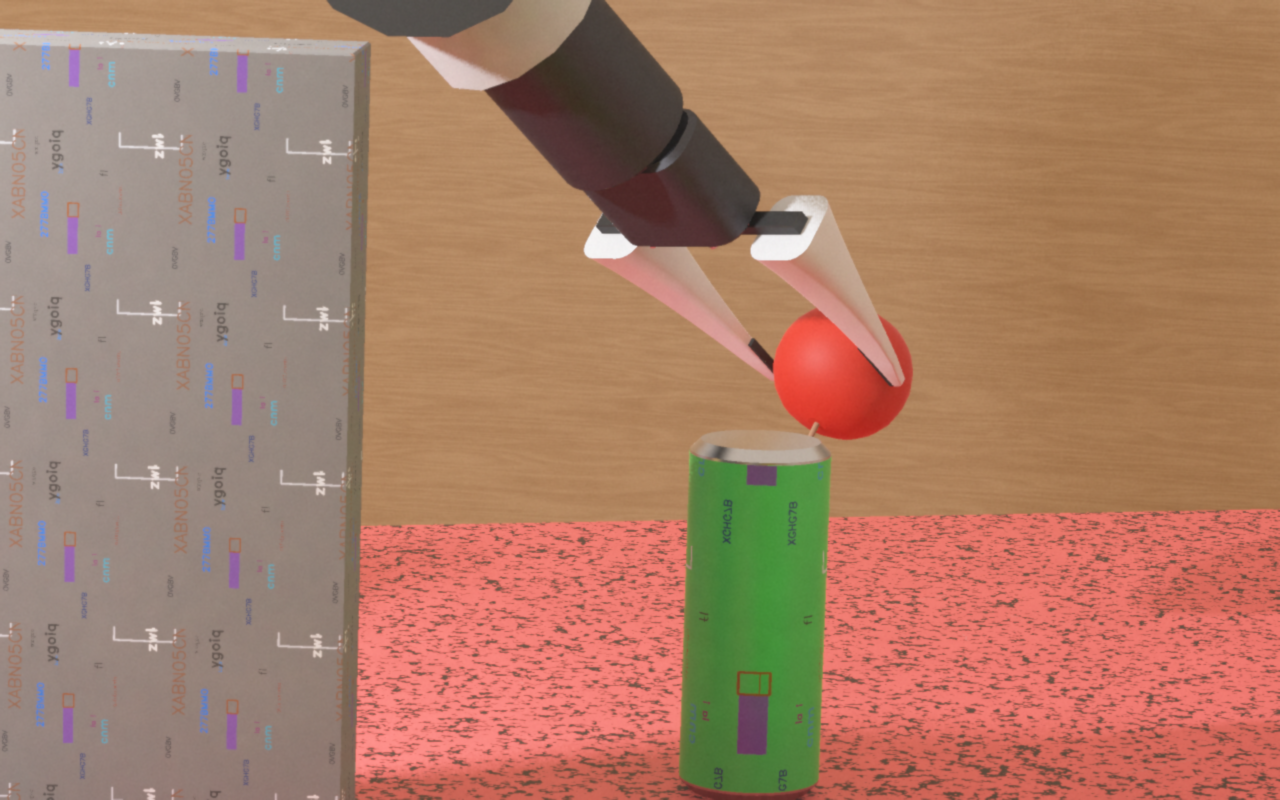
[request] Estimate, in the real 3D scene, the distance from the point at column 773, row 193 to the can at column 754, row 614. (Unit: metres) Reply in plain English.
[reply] They're about 2.46 metres apart.
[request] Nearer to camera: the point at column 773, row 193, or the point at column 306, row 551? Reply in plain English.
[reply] The closer one is the point at column 306, row 551.
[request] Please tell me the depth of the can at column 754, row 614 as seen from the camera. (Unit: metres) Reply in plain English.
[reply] 1.54 metres, roughly.
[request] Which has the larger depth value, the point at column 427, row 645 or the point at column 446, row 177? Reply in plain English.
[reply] The point at column 446, row 177 is the more distant one.
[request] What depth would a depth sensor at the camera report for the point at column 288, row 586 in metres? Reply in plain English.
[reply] Estimated at 1.38 metres.
